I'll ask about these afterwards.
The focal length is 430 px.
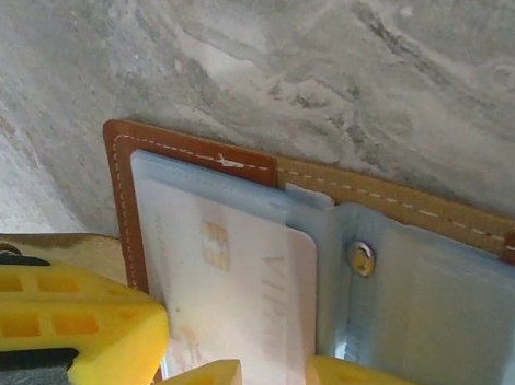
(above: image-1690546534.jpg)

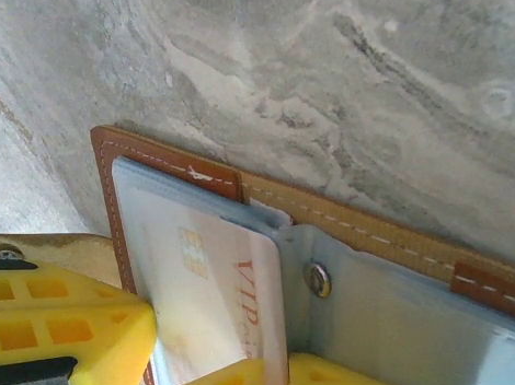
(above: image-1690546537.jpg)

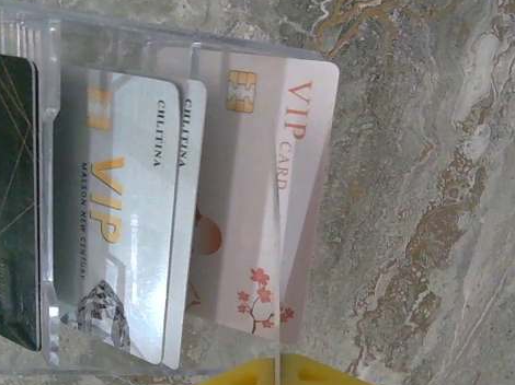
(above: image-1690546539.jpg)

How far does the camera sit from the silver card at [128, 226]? roughly 4.5 in
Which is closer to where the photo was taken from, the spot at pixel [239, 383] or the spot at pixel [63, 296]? the spot at pixel [239, 383]
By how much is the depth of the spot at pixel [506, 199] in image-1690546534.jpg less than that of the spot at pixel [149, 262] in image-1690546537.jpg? 2.2 in
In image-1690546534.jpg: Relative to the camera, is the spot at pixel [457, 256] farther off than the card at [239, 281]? no
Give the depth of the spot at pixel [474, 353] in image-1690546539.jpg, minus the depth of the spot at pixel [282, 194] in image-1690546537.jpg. 6.2 in
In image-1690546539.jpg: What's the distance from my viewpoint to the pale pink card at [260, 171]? roughly 4.4 in
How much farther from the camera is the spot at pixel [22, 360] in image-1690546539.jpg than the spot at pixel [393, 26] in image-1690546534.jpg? 4.6 in
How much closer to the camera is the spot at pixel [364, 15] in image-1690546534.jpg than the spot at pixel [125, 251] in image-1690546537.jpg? 2.4 in
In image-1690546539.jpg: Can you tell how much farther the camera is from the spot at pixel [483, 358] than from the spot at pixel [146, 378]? roughly 1.6 in
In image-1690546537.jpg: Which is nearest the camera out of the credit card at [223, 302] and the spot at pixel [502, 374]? the spot at pixel [502, 374]
